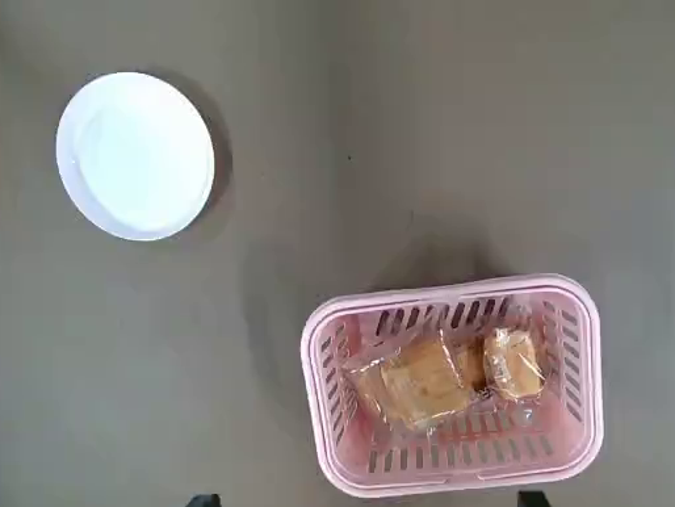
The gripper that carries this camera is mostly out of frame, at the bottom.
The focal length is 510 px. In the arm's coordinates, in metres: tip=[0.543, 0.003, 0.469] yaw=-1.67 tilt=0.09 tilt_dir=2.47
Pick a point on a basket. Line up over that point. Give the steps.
Basket: at (451, 384)
Where the gripper would land: (414, 290)
Gap right in the picture ≈ 0.038 m
Gap up in the picture ≈ -0.075 m
Picture right, in the arm's axes = (cos(yaw), sin(yaw)) = (cos(-1.67), sin(-1.67)) = (-0.099, -0.995)
Picture up, in the arm's axes = (-sin(yaw), cos(yaw)) = (0.995, -0.099)
Move = gap right × picture right + gap up × picture up = 0.038 × (-0.099, -0.995) + (-0.075) × (0.995, -0.099) = (-0.078, -0.030) m
New position = tip + move = (0.543, 0.003) + (-0.078, -0.030) = (0.465, -0.027) m
Length of the move = √((-0.078)² + (-0.030)²) = 0.084 m
Already lined up (within 0.02 m)? 0.084 ≥ 0.02, so no
